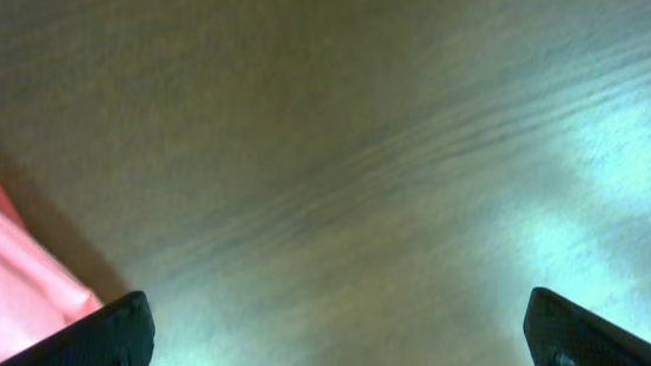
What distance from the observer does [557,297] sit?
0.08 meters

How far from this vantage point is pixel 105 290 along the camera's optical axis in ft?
0.93

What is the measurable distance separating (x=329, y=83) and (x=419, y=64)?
6.1 cm

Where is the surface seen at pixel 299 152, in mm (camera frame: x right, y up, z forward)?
(-17, 21, 261)

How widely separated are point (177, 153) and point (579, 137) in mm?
284

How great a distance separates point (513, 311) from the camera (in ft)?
1.05

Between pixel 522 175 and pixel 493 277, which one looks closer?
pixel 522 175

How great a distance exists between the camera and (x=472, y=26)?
24.3cm

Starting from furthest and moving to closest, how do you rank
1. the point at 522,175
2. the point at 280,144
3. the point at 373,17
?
the point at 522,175 → the point at 280,144 → the point at 373,17

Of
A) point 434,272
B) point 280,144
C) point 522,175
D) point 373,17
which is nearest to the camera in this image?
point 373,17

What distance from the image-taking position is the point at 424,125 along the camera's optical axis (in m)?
0.26

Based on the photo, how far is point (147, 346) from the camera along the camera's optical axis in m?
0.10

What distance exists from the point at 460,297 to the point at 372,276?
0.255 feet

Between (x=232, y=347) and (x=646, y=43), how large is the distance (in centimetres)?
37.7

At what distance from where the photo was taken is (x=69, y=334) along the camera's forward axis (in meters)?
0.07

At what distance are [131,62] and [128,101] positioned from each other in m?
0.02

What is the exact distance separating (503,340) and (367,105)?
0.24 m

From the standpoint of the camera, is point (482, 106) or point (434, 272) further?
point (434, 272)

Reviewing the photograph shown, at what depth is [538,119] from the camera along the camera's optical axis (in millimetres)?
267

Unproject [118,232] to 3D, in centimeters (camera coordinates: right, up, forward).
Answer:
(-14.1, -3.4, 26.9)

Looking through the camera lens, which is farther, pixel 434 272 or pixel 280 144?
pixel 434 272

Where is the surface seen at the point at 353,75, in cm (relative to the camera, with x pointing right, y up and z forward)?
(1.8, 7.0, 24.8)

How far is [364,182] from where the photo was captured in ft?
0.89
